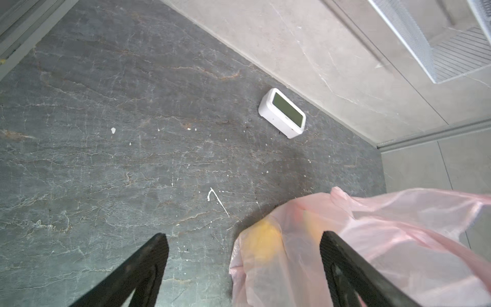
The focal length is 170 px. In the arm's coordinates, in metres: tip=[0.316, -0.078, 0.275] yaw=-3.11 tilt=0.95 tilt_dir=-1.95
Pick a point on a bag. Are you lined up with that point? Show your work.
Bag: at (268, 270)
Going straight down, the gripper lands at: (172, 227)
Gap right in the picture ≈ 0.150 m
Gap up in the picture ≈ -0.064 m
Picture right, in the arm's axes = (cos(yaw), sin(yaw)) = (cos(-3.11), sin(-3.11)) = (-1.000, -0.032)
Picture up, in the arm's axes = (-sin(yaw), cos(yaw)) = (0.032, -1.000)
Move = gap right × picture right + gap up × picture up = 0.150 × (-1.000, -0.032) + (-0.064) × (0.032, -1.000) = (-0.152, 0.059) m
Target = tip + move = (0.316, -0.078) + (-0.152, 0.059) = (0.164, -0.019) m
Distance to move = √((-0.152)² + 0.059²) = 0.163 m
Lined up (within 0.02 m)? 0.163 ≥ 0.02, so no
